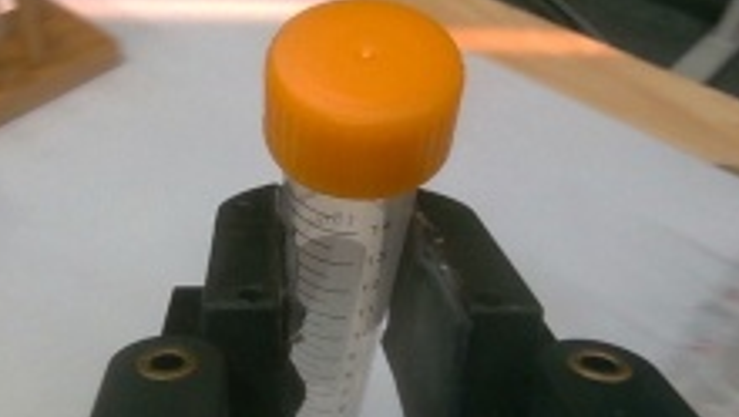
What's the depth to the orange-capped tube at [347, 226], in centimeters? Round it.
It's roughly 7 centimeters from the lens.

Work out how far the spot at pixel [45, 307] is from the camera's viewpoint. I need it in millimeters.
I'd estimate 269 millimeters.

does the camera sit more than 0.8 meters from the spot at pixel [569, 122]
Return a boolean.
false

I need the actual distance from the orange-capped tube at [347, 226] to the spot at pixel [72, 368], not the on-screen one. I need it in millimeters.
Around 214 millimeters, point to point.

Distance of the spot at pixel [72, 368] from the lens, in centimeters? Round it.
Its depth is about 25 centimeters.

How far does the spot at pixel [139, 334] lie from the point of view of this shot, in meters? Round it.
About 0.27 meters from the camera.

